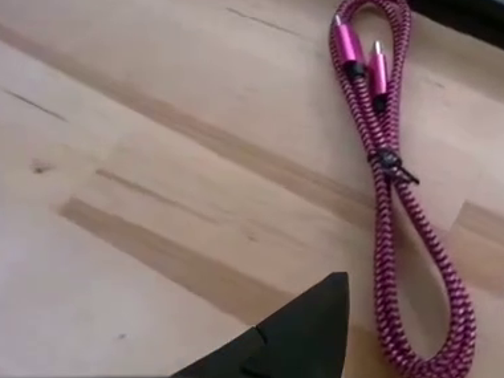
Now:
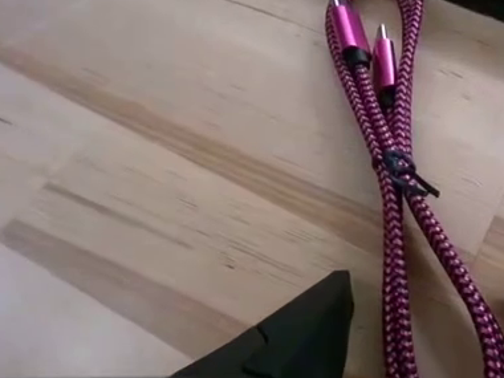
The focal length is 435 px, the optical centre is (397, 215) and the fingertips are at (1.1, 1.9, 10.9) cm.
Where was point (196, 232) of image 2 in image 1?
[222, 211]
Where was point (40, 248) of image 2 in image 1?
[96, 222]
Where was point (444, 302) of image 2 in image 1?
[422, 265]
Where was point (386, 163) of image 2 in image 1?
[378, 158]
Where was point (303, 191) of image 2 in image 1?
[307, 178]
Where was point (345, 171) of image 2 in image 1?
[342, 162]
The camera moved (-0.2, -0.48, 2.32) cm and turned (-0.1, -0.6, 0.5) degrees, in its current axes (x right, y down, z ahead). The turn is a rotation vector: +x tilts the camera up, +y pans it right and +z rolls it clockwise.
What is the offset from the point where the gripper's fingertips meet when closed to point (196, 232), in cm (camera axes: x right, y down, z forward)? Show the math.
In image 1: (222, 211)
Lens distortion: small
Corrected for the turn = (222, 211) rotated by (0.1, 0.6, -0.5) degrees = (227, 212)
Shift in x = 227 - 196 = 31 px
Pixels from centre = 227 - 397 = -170 px
Depth = (focal length · move right - pixels from centre · move ahead) / shift = (435 · (-0.2) - (-170) · 2.32) / 31 = (-87 - (-394.4)) / 31 = 307.4 / 31 = 9.9 cm
Right of the camera = (x - centre x) · depth / focal length = (196 - 397) · 9.9 / 435 = -4.6 cm
Down from the camera = (y - centre y) · depth / focal length = (232 - 215) · 9.9 / 435 = 0.4 cm
From the fingertips = (right, down, depth) - fingertips = (-4.6, 0.4, 9.9) - (1.1, 1.9, 10.9) = (-5.7, -1.5, -1.0) cm
Between the fingers? no
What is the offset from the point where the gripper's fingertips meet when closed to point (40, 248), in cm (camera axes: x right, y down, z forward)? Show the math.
In image 1: (96, 222)
Lens distortion: small
Corrected for the turn = (96, 222) rotated by (0.1, 0.6, -0.5) degrees = (103, 224)
Shift in x = 103 - 40 = 63 px
Pixels from centre = 103 - 397 = -294 px
Depth = (focal length · move right - pixels from centre · move ahead) / shift = (435 · (-0.2) - (-294) · 2.32) / 63 = (-87 - (-682.08)) / 63 = 595.08 / 63 = 9.4 cm
Right of the camera ≈ -7.9 cm
Down from the camera ≈ 0.7 cm
From the fingertips = (right, down, depth) - fingertips = (-7.9, 0.7, 9.4) - (1.1, 1.9, 10.9) = (-9.0, -1.2, -1.5) cm
Between the fingers? no
